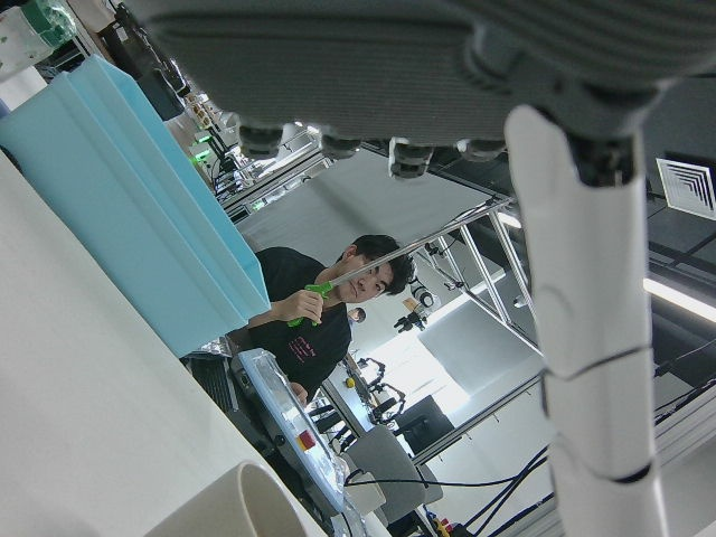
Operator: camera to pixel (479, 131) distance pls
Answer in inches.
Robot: 3.7 inches
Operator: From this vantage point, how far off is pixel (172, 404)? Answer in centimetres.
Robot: 51.0 centimetres
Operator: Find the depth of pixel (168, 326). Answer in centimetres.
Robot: 58.5 centimetres
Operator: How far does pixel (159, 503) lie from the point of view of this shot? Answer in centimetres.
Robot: 38.6 centimetres
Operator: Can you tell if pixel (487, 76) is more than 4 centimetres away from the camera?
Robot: Yes
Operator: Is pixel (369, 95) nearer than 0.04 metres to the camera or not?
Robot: No
